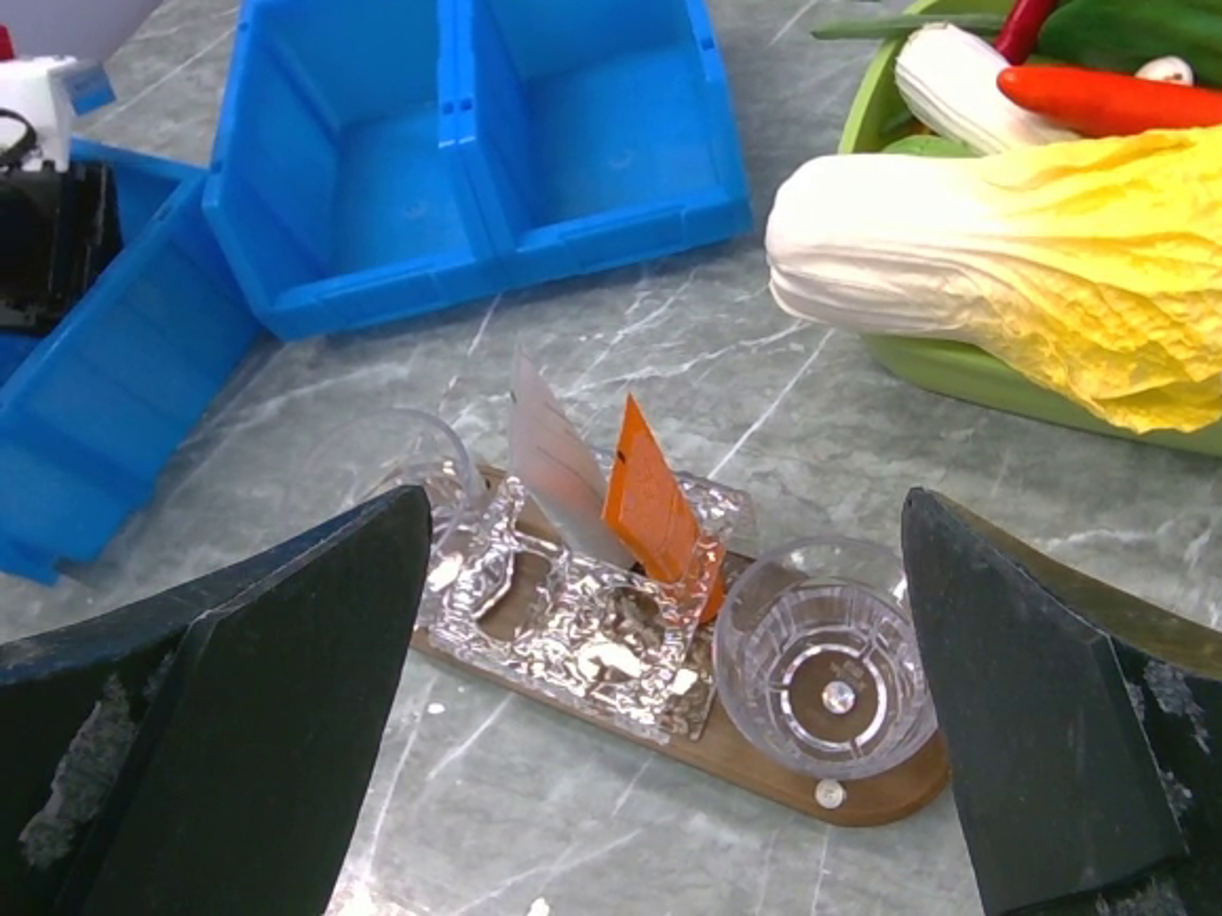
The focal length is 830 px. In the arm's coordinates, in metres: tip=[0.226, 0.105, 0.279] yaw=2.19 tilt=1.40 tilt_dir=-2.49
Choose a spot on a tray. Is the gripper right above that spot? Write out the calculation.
Tray: pixel (895, 792)
Going straight down, the gripper lands at: (779, 721)
Gap right in the image: about 0.046 m
Gap up in the image: about -0.027 m
Image right, in the arm's axes = (cos(yaw), sin(yaw)) = (cos(2.19), sin(2.19)) = (-0.580, 0.814)
Image up, in the arm's axes = (-sin(yaw), cos(yaw)) = (-0.814, -0.580)
Move = gap right * image right + gap up * image up = 0.046 * (-0.580, 0.814) + (-0.027) * (-0.814, -0.580) = (-0.005, 0.053) m
New position = tip + move = (0.226, 0.105) + (-0.005, 0.053) = (0.221, 0.158) m
Distance to move = sqrt((-0.005)^2 + 0.053^2) = 0.053 m
Lined up (within 0.02 m)? 0.053 >= 0.02, so no
